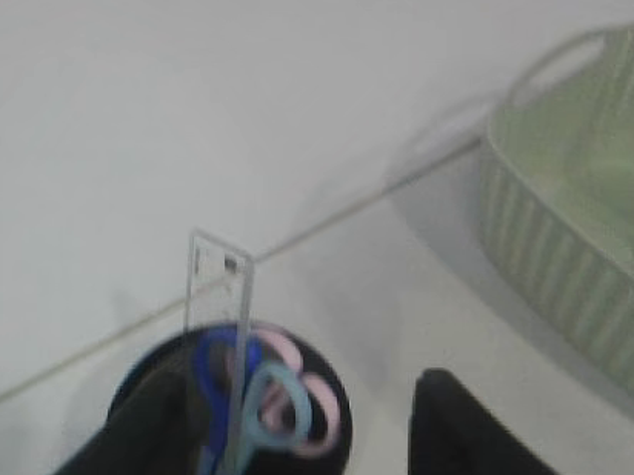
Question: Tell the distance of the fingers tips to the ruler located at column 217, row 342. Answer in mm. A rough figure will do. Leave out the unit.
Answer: 141

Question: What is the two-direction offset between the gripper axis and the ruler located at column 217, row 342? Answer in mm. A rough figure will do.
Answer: 26 left, 58 down

